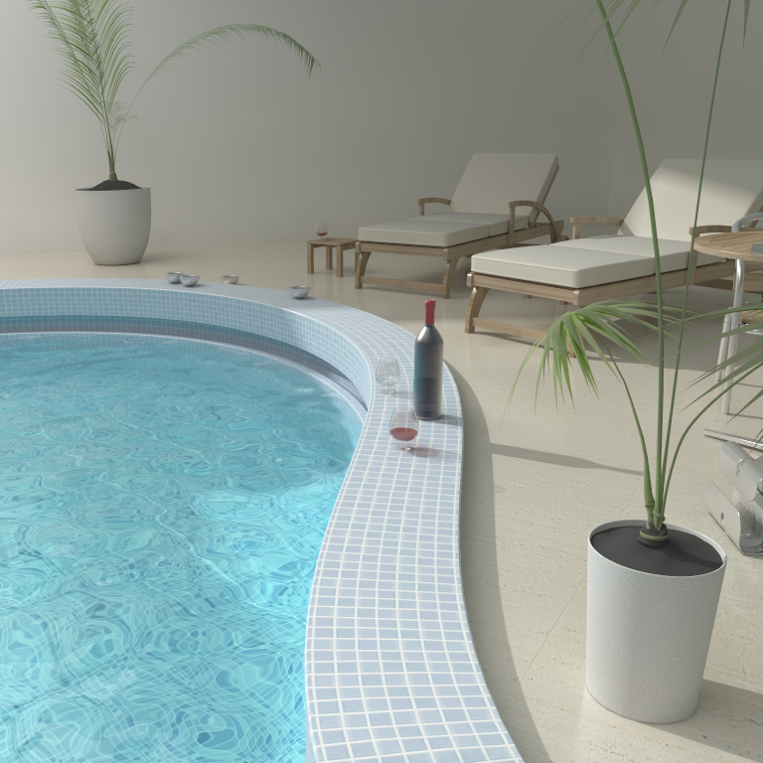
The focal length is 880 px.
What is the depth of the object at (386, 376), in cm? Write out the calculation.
Endpoints: (388, 358), (388, 393)
Physical span: about 14.3 cm
Span in pixels = 393 - 358 = 35 px
Distance = focal length * physical span / span in pixels = 880 * 14.3 / 35 = 359.5 cm
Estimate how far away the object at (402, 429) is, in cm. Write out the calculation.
Endpoints: (404, 408), (404, 447)
Physical span: about 13.0 cm
Span in pixels = 447 - 408 = 39 px
Distance = focal length * physical span / span in pixels = 880 * 13.0 / 39 = 293.3 cm
